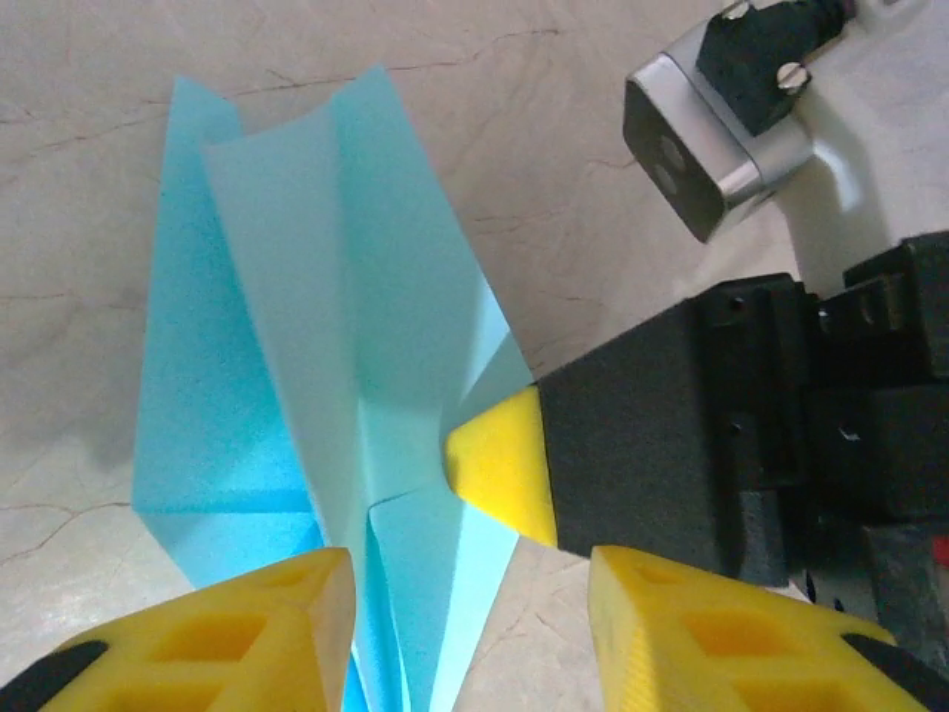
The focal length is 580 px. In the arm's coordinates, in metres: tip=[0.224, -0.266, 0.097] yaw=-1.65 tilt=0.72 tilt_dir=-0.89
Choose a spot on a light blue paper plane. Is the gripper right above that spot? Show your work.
Light blue paper plane: pixel (380, 330)
Where the gripper would land: (358, 515)
Gap right in the image ≈ 0.010 m
Gap up in the image ≈ 0.044 m
Image right, in the arm's axes = (cos(yaw), sin(yaw)) = (cos(-1.65), sin(-1.65)) = (-0.079, -0.997)
Image up, in the arm's axes = (-sin(yaw), cos(yaw)) = (0.997, -0.079)
Move = gap right × image right + gap up × image up = 0.010 × (-0.079, -0.997) + 0.044 × (0.997, -0.079) = (0.043, -0.013) m
Goal = tip + move = (0.224, -0.266) + (0.043, -0.013) = (0.267, -0.279) m
Length of the move = √(0.043² + (-0.013)²) = 0.045 m
Lined up (within 0.02 m)? 0.045 ≥ 0.02, so no
